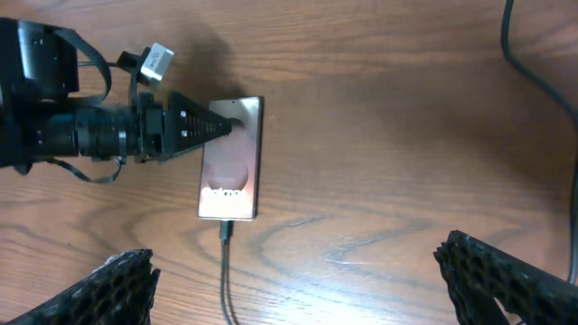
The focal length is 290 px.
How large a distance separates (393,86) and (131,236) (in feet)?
1.347

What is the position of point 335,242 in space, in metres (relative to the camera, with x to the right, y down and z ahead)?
(0.055, 0.091, 0.329)

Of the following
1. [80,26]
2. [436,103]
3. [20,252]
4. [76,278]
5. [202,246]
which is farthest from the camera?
[80,26]

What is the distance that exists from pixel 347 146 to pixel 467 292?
27.4 cm

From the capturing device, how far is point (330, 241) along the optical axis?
331 mm

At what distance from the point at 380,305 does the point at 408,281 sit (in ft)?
0.126

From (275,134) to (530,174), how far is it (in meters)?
0.278

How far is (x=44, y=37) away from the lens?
0.245 metres

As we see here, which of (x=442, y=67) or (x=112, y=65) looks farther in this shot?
(x=112, y=65)

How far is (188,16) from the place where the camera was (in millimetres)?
489

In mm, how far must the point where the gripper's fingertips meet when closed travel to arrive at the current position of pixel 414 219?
255

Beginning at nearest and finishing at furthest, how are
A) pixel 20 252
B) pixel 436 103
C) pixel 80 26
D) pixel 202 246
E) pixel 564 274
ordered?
1. pixel 564 274
2. pixel 436 103
3. pixel 202 246
4. pixel 20 252
5. pixel 80 26

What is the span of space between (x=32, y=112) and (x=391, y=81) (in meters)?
0.367

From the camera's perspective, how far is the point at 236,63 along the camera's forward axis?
43.3 centimetres

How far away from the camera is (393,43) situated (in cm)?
36.3

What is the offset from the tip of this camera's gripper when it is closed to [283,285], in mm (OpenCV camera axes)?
(-3, 108, 241)

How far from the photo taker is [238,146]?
0.391 meters

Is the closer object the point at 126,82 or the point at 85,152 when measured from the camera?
the point at 85,152

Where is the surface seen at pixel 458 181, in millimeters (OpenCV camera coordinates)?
(180, 21, 304)

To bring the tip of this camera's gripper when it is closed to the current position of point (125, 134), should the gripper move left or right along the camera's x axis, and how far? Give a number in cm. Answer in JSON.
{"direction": "left", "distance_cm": 15.2}

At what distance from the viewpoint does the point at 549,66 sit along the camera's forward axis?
302 mm

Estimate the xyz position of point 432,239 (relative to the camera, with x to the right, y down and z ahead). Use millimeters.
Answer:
(150, 80, 299)

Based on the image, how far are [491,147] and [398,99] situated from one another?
10.8 centimetres

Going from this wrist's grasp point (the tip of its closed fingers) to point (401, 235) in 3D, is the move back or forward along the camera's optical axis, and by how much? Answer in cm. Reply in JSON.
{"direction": "forward", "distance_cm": 21.4}

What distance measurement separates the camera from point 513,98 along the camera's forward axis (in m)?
0.305

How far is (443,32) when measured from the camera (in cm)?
34.6

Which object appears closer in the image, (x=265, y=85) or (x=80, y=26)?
(x=265, y=85)
